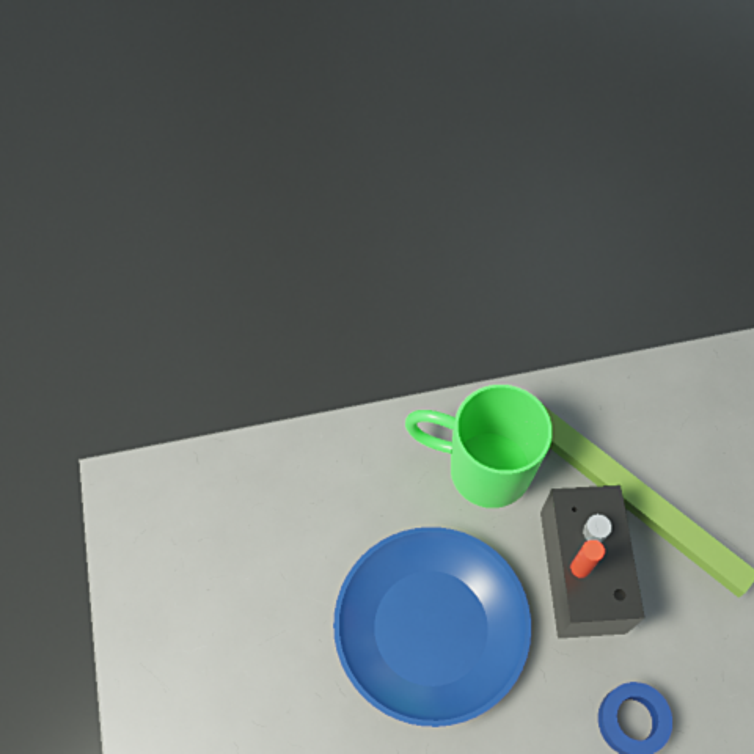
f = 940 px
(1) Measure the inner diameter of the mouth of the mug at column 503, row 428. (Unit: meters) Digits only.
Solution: 0.072
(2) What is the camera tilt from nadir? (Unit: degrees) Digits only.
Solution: 27
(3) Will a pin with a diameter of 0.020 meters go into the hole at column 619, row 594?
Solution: no
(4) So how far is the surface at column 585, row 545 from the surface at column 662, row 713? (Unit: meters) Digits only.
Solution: 0.153
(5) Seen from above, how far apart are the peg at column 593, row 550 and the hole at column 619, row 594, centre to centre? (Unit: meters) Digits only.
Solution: 0.035
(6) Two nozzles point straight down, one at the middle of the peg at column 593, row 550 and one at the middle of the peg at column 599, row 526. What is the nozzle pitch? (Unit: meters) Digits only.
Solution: 0.032
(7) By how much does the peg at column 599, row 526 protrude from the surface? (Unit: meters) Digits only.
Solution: 0.015
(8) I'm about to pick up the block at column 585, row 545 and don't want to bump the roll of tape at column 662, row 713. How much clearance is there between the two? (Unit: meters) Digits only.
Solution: 0.040
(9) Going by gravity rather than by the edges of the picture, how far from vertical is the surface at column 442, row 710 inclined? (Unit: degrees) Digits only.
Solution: 54
